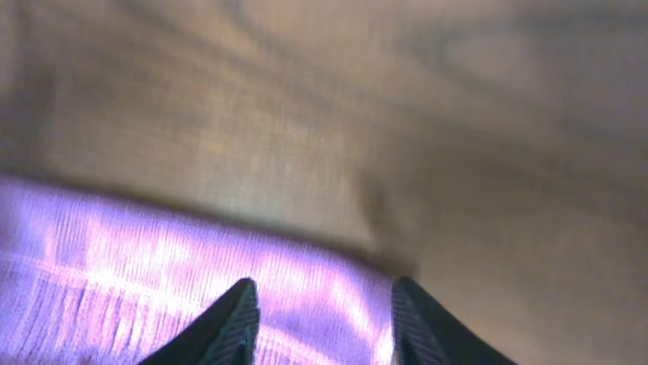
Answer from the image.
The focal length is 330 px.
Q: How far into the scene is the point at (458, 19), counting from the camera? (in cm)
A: 15.9
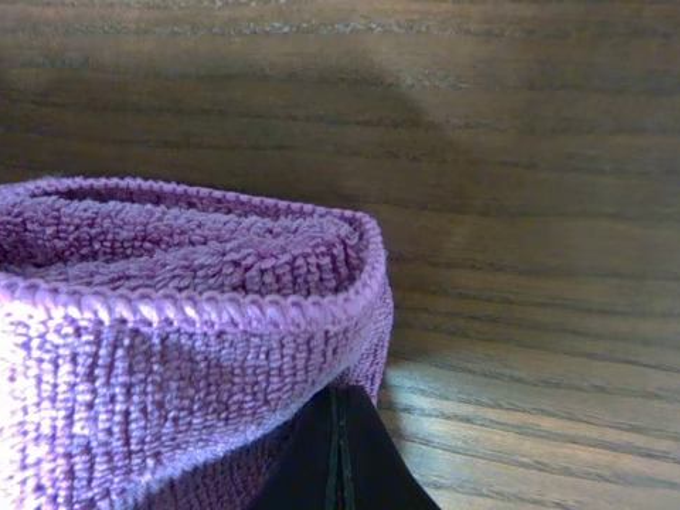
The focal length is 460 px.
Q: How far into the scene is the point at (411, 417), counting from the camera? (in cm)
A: 10.8
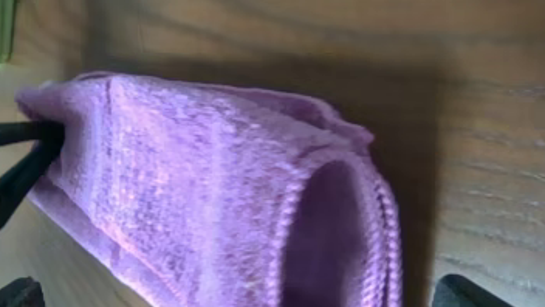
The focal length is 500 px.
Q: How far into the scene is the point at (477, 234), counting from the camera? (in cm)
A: 13.0
